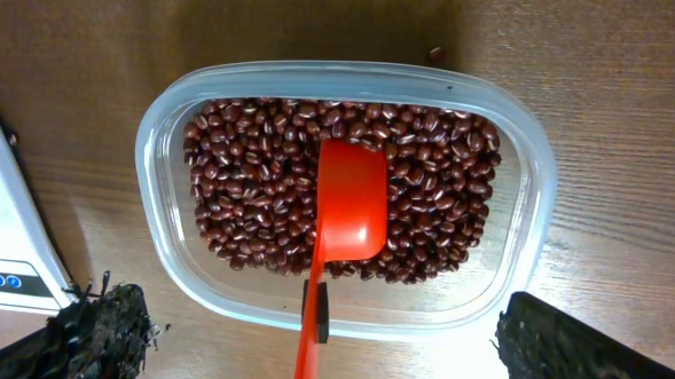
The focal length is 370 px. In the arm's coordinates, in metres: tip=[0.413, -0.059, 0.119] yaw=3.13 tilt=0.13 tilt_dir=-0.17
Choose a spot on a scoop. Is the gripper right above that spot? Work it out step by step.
Scoop: pixel (351, 171)
Spot straight below the gripper: (349, 199)
Offset right in the image ~ 0.000 m
Offset up in the image ~ 0.009 m
Image right, in the arm's axes = (cos(yaw), sin(yaw)) = (cos(3.13), sin(3.13)) = (-1.000, 0.012)
Image up, in the arm's axes = (-sin(yaw), cos(yaw)) = (-0.012, -1.000)
Move = offset right * image right + offset up * image up = 0.000 * (-1.000, 0.012) + 0.009 * (-0.012, -1.000) = (0.000, -0.009) m
New position = tip + move = (0.413, -0.059) + (0.000, -0.009) = (0.413, -0.068) m
Distance to move = sqrt(0.000**2 + (-0.009)**2) = 0.009 m
Lined up (within 0.02 m)? 0.009 < 0.02, so yes
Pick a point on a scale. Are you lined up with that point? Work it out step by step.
Scale: pixel (17, 279)
Spot straight below the gripper: (349, 199)
Offset right in the image ~ -0.252 m
Offset up in the image ~ -0.116 m
Image right, in the arm's axes = (cos(yaw), sin(yaw)) = (cos(3.13), sin(3.13)) = (-1.000, 0.012)
Image up, in the arm's axes = (-sin(yaw), cos(yaw)) = (-0.012, -1.000)
Move = offset right * image right + offset up * image up = -0.252 * (-1.000, 0.012) + (-0.116) * (-0.012, -1.000) = (0.253, 0.113) m
New position = tip + move = (0.413, -0.059) + (0.253, 0.113) = (0.666, 0.054) m
Distance to move = sqrt(0.253**2 + 0.113**2) = 0.277 m
Lined up (within 0.02 m)? 0.277 >= 0.02, so no
